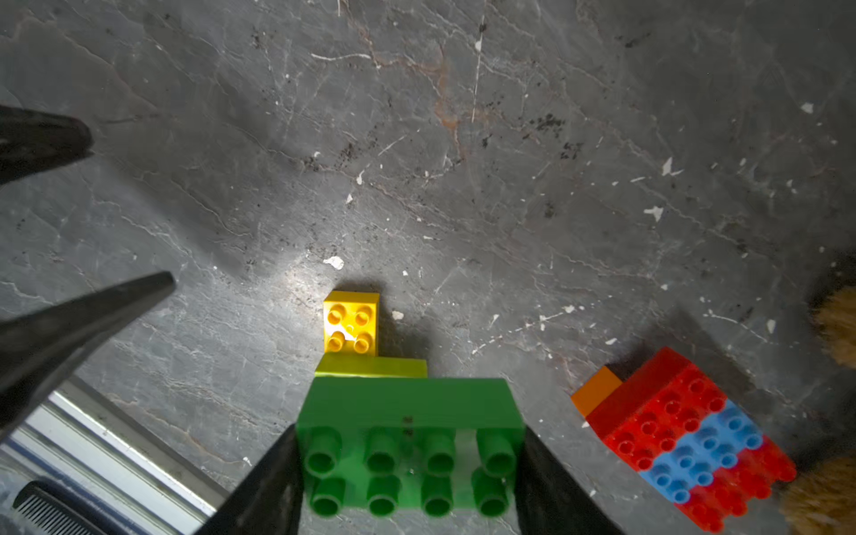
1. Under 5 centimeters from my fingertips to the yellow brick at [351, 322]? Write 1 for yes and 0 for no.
0
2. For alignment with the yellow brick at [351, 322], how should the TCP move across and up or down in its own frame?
left: 3.9 centimeters, down: 2.0 centimeters
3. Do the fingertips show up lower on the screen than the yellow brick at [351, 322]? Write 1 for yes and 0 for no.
1
